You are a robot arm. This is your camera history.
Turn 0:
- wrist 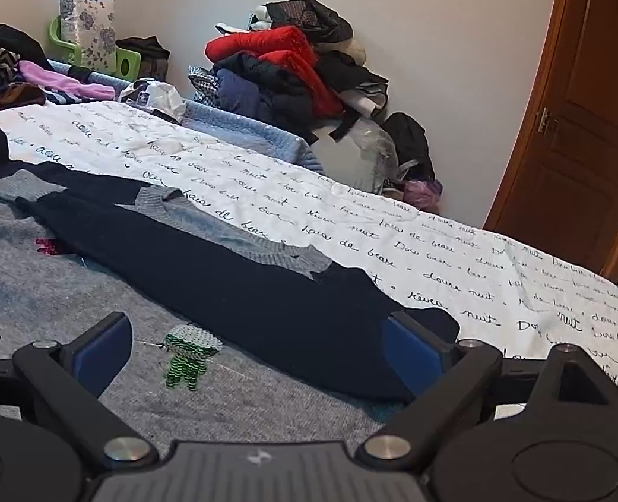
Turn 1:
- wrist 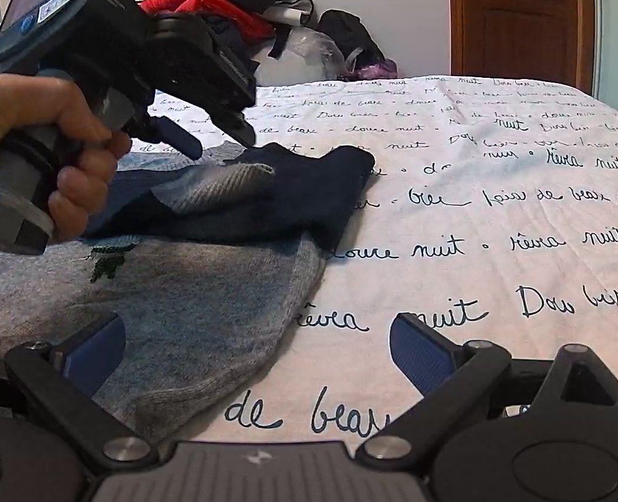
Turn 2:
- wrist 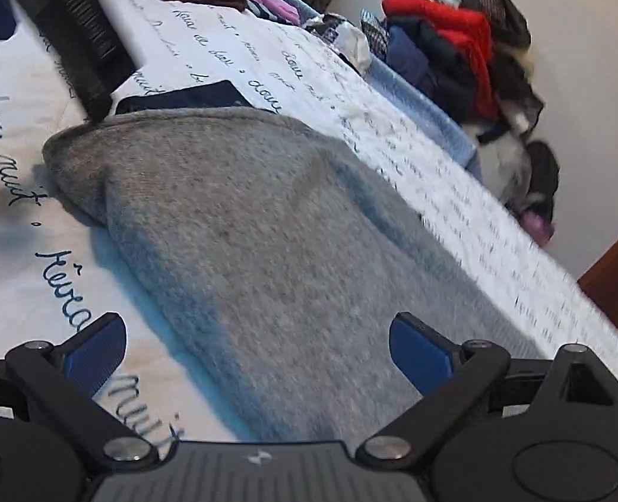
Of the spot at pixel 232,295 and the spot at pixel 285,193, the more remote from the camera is the spot at pixel 285,193.
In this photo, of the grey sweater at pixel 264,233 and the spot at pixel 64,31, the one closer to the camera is the spot at pixel 64,31.
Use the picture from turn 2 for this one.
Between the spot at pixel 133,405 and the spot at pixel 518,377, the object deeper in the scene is the spot at pixel 133,405.
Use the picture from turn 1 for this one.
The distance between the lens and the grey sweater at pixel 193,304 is 0.2 metres.
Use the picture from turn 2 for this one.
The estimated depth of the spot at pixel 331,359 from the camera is 0.2 metres.
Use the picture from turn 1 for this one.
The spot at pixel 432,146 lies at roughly 0.4 metres from the camera.
